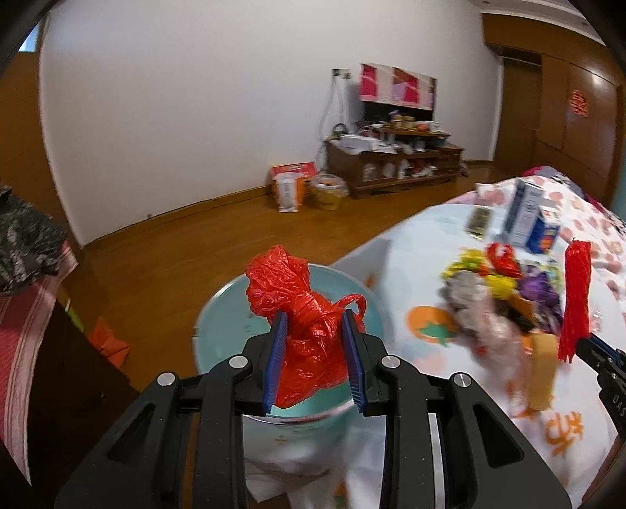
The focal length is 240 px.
Tell me which of the spot at (436, 92) and the spot at (479, 191) sits nearer to the lens.
spot at (479, 191)
Find the distance between the spot at (151, 308) and the camera. Use m. No need to be exact.
1.0
From this vantage point, how far off is the spot at (217, 152) in m? No need to be exact.
1.6
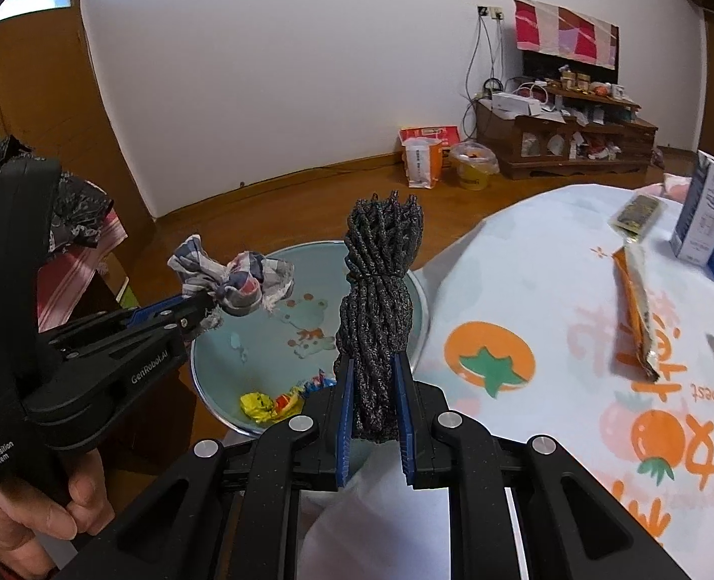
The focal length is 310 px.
Tell me which of the spot at (200, 381) and the spot at (379, 196) sits nearer to the lens.
spot at (200, 381)
Find the distance between the spot at (152, 183) and the camera. Use m. No need to be exact.
1.8
From this vantage point, how far off is the spot at (323, 194) in m? No need to be exact.
1.8
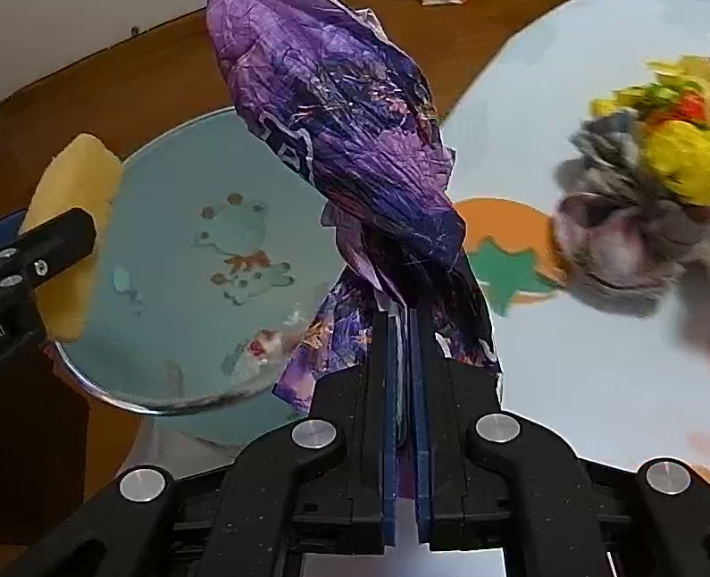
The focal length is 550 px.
Tell me which of the spot at (142, 204) and the spot at (246, 107) sits nearer to the lens.
spot at (246, 107)
Find the distance between the spot at (42, 409) and the camera. Use m. No need to be exact.
0.8
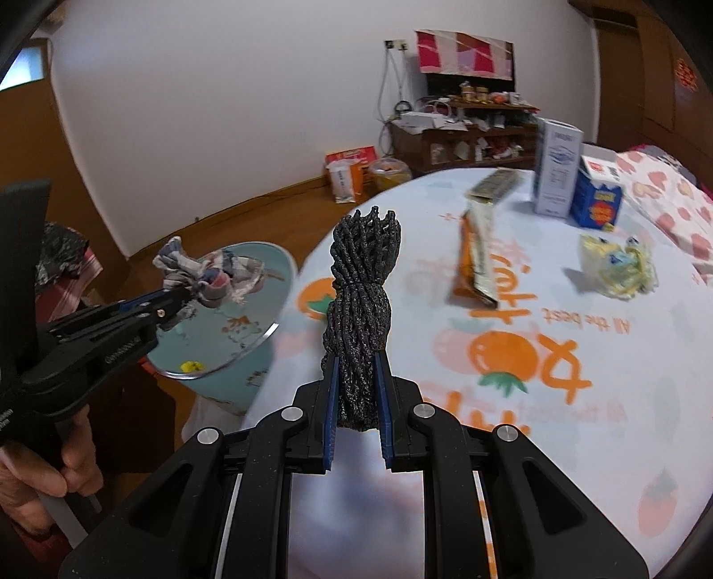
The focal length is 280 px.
Tell me which of the spot at (185, 266) and the spot at (273, 329) sits nearer to the lens.
spot at (185, 266)
Find the distance between the spot at (436, 257) and the camera. Use m. No need to be exact.
0.3
